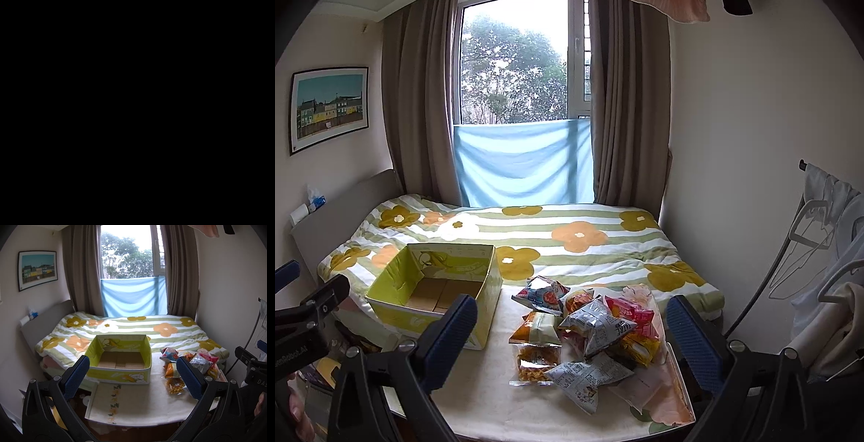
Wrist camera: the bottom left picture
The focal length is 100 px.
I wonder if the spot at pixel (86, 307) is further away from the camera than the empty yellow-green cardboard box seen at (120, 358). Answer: Yes
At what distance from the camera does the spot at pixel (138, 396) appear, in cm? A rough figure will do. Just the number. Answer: 37
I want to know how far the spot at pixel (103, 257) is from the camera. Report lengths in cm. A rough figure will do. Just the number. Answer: 144
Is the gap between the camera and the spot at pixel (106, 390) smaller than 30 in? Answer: Yes
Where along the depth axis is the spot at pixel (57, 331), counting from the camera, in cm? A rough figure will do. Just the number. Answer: 105
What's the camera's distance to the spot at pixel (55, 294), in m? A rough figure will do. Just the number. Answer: 1.16
